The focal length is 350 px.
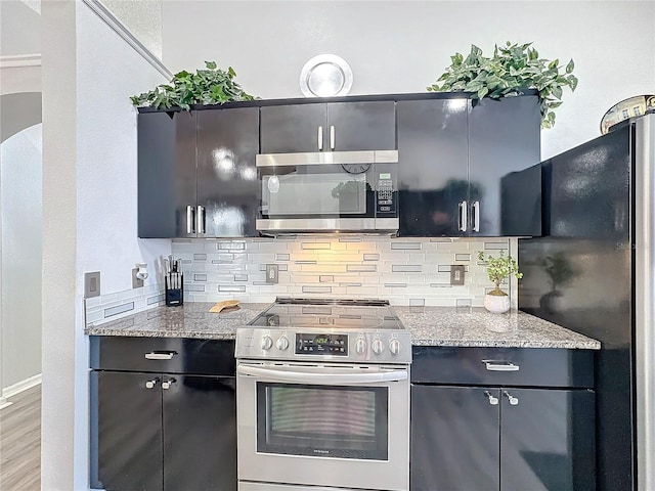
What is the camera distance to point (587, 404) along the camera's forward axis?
1.47 m

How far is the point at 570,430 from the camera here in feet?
4.85

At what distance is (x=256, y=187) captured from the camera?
6.63ft

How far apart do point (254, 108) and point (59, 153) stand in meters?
0.99

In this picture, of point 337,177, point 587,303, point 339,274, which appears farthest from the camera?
point 339,274

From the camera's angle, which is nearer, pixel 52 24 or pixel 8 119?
pixel 52 24

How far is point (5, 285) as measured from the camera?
3.22m

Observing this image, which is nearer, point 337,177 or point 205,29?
point 337,177

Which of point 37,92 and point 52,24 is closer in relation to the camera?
point 52,24

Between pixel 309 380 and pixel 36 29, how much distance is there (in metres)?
2.98

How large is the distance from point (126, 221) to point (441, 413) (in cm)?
193

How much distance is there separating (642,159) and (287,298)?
1904mm

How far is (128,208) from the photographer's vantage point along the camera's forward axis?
6.64 feet

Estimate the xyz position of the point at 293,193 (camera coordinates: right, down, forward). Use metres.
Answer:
(-0.19, -0.29, 1.96)

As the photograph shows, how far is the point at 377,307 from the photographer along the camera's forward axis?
2.20 metres

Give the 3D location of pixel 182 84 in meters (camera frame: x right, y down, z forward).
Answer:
(-0.84, -0.93, 2.03)

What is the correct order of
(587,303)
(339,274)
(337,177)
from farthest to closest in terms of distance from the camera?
(339,274)
(337,177)
(587,303)

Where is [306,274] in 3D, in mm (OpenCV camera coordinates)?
(-142, 197, 2357)

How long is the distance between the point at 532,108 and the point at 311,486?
2.19 meters

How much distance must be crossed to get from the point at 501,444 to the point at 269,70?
2552mm

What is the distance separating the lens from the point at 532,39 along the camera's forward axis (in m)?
2.26

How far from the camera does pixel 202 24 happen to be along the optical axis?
249 centimetres

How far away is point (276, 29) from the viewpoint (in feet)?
7.97
